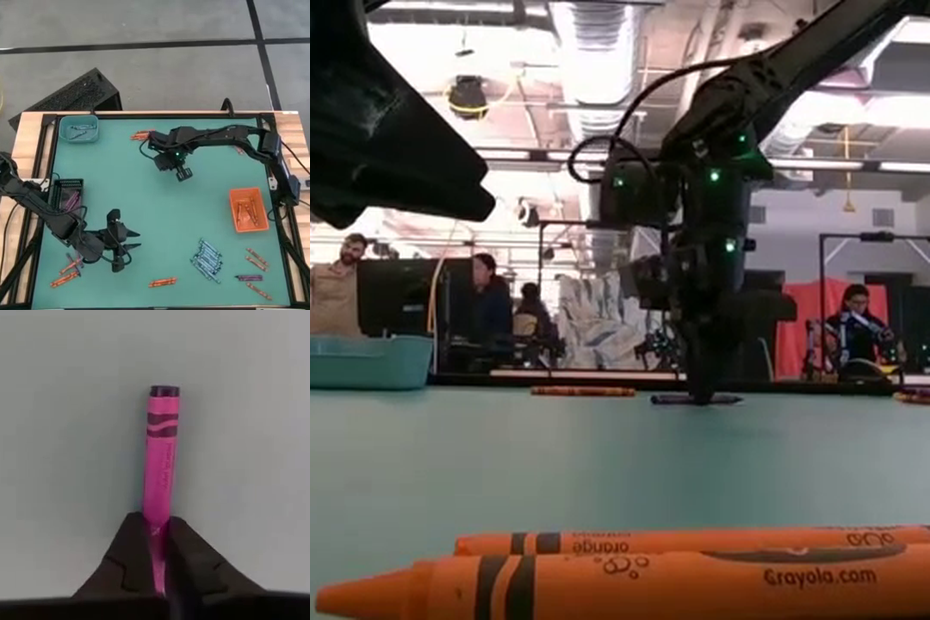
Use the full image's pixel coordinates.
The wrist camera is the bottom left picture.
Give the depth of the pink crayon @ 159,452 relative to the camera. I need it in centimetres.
9.6

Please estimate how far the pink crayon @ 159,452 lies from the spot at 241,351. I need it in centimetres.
3.7

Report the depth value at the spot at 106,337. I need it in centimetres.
9.2

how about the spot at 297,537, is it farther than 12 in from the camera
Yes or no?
no

